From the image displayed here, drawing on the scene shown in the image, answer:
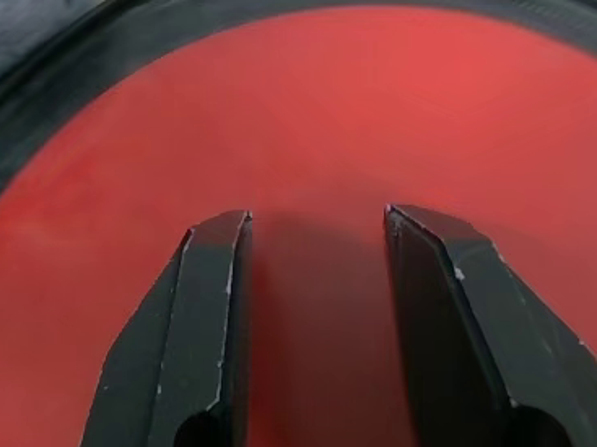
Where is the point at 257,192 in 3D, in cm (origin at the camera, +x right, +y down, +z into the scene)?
(-0.7, -0.6, 11.3)

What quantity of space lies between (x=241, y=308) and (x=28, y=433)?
0.04 metres

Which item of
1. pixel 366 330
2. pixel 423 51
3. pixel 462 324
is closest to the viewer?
pixel 462 324

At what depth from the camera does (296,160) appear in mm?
116

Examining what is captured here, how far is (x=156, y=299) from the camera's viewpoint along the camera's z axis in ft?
0.24

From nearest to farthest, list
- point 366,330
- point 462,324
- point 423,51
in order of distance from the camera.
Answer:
point 462,324, point 366,330, point 423,51

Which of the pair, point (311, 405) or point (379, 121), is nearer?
point (311, 405)

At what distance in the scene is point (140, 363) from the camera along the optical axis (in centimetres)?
6.6

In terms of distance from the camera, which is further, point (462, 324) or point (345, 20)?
point (345, 20)

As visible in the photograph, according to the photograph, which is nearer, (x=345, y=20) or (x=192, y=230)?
(x=192, y=230)

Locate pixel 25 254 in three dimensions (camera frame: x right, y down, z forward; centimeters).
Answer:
(-4.8, 0.5, 10.9)

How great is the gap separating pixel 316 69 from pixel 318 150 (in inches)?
0.76

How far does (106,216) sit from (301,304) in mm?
39

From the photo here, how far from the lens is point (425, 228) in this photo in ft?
0.28

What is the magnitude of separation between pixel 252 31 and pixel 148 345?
8.1 cm

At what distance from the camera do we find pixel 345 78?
0.12 meters

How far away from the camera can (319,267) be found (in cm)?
10.4

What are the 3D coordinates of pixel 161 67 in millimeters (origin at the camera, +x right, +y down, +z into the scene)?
(-27, -31, 125)

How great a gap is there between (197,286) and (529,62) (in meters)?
0.09

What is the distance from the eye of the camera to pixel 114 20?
12.8 centimetres

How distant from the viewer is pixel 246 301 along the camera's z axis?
7.9cm

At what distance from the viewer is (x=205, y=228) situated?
0.09 metres

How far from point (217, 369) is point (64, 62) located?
0.08 meters
